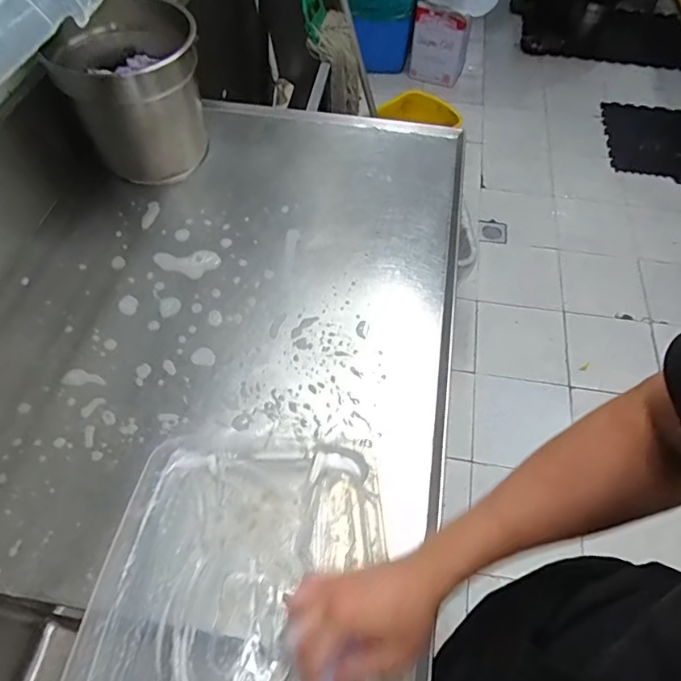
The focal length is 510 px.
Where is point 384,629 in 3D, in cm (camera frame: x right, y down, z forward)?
(3.5, 22.6, 39.8)

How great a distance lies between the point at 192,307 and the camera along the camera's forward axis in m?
0.750

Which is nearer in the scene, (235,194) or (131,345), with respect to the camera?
(131,345)

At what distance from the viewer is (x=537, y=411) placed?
1.583 meters

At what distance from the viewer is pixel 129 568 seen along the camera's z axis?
50.7 cm

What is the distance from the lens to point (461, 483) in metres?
1.473

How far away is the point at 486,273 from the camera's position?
196.1 centimetres

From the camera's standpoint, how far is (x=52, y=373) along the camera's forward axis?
688 millimetres

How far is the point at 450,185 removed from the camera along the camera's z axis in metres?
0.872

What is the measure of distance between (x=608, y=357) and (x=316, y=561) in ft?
4.960

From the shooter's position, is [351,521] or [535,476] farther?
[351,521]

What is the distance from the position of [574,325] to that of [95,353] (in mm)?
1535

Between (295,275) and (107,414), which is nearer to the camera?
(107,414)

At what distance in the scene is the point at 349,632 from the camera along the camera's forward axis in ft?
1.282

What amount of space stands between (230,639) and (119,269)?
0.553 meters

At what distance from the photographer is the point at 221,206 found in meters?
0.856

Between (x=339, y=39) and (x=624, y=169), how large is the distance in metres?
1.414

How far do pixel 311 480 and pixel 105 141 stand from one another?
2.109 feet

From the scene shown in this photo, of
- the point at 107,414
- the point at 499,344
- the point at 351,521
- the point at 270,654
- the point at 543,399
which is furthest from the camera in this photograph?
the point at 499,344

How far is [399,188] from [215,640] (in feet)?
2.295

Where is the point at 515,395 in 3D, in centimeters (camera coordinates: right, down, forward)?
(55.4, 17.5, 160.1)

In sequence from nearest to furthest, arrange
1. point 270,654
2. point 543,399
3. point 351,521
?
point 270,654 → point 351,521 → point 543,399

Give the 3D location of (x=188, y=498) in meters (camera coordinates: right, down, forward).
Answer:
(-0.167, 0.173, 0.566)
